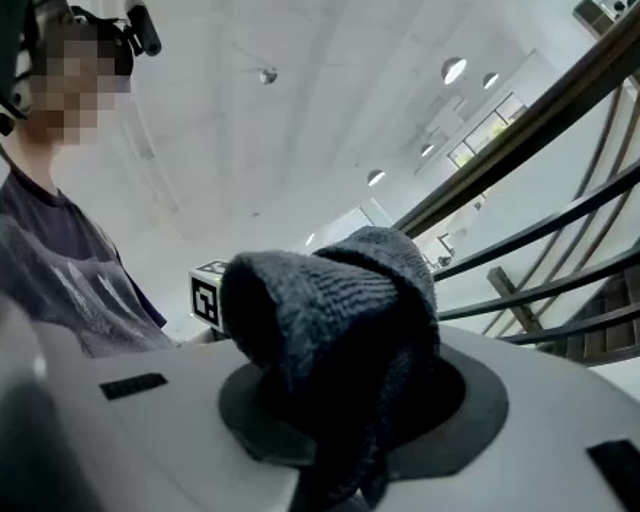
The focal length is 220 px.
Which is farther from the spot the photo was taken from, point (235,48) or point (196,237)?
Point (196,237).

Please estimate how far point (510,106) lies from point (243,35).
7.05 m.

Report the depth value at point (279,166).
3.92 m.

